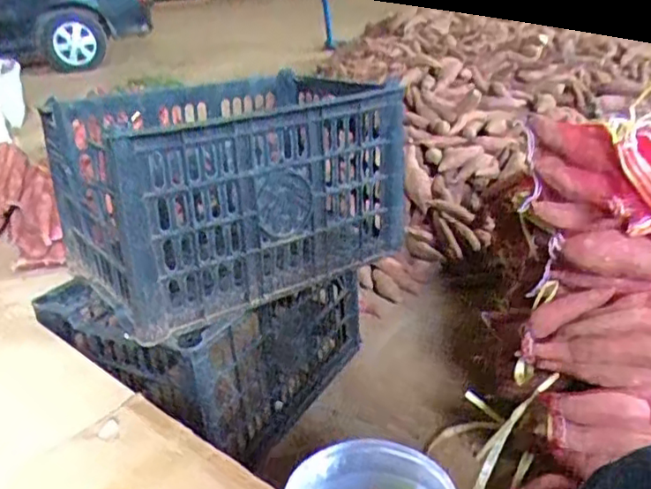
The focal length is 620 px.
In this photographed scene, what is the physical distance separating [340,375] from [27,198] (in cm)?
159.1

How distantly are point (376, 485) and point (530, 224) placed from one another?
0.512 meters

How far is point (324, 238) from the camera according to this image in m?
1.052

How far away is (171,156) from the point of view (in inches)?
31.66

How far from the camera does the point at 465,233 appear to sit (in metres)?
1.852

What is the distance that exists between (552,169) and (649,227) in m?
0.174

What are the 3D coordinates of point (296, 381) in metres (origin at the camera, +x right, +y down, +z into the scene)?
(-0.054, 0.260, 1.167)

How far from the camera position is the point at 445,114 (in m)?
2.442

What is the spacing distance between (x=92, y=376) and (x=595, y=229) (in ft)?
2.440

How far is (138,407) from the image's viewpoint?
2.295 ft

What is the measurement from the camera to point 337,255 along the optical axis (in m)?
1.089

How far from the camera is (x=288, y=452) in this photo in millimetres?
1149

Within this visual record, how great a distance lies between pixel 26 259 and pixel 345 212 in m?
1.327

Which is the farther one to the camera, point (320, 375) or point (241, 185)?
point (320, 375)

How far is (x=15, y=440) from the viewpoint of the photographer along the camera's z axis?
26.46 inches

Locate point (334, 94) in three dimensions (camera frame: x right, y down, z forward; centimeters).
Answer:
(1.7, -28.2, 116.3)

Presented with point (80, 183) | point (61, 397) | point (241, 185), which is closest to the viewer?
point (61, 397)

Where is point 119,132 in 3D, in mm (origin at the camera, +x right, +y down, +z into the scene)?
(-249, -135, 745)

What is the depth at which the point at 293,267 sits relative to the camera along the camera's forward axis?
1.009 meters

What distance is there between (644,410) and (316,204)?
554mm

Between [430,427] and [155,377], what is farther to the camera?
[430,427]

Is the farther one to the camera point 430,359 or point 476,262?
point 476,262

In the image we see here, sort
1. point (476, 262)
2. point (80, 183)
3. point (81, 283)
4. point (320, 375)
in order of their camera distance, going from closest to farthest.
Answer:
1. point (80, 183)
2. point (81, 283)
3. point (320, 375)
4. point (476, 262)
